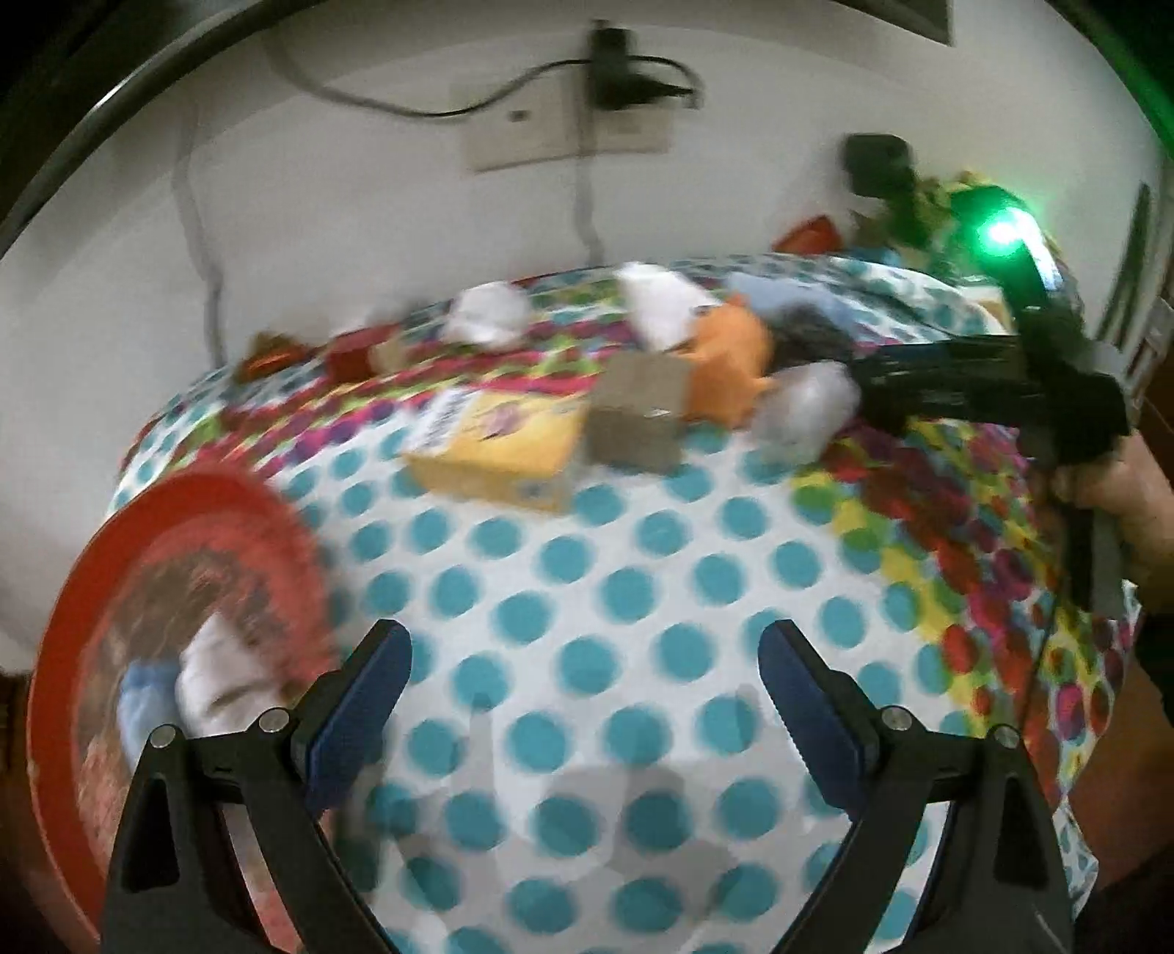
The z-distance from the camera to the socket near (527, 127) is 27 cm.
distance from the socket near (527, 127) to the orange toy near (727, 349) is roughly 25 cm
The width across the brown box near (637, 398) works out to 4 cm.
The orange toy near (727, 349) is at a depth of 22 cm.
